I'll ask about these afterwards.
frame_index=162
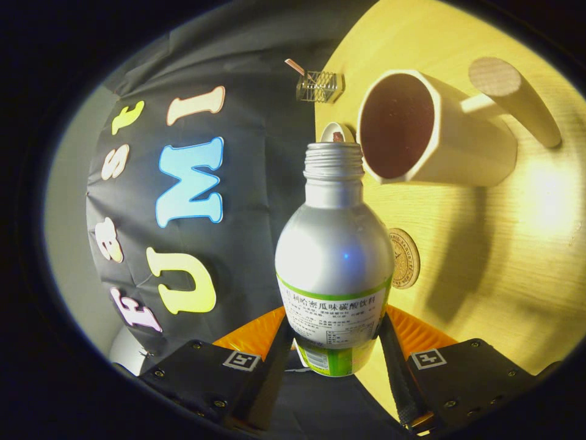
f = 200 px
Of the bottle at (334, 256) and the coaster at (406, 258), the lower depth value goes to the bottle.
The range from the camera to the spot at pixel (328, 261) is 8 cm.
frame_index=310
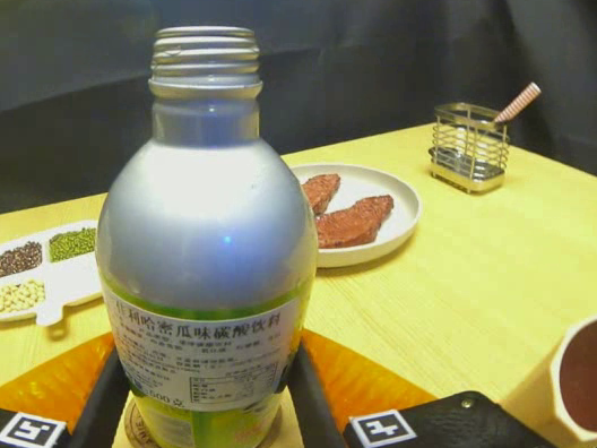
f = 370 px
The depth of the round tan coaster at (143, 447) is 15 cm.
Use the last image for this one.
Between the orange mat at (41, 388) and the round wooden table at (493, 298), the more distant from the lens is the round wooden table.
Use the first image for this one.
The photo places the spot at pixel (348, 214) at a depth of 8 cm.
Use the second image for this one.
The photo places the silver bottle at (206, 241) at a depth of 8 cm.
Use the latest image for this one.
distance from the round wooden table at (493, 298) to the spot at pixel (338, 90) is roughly 57 cm
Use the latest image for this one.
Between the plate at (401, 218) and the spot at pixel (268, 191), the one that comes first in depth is the spot at pixel (268, 191).
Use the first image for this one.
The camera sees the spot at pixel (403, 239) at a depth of 25 cm.
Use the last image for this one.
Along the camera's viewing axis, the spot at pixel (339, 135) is 75 cm out.
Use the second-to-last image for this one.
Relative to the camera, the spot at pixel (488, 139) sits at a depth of 7 cm.
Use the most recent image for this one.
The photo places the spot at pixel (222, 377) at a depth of 10 cm.
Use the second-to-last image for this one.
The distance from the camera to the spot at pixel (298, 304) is 9 cm.
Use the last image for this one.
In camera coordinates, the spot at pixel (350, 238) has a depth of 34 cm.
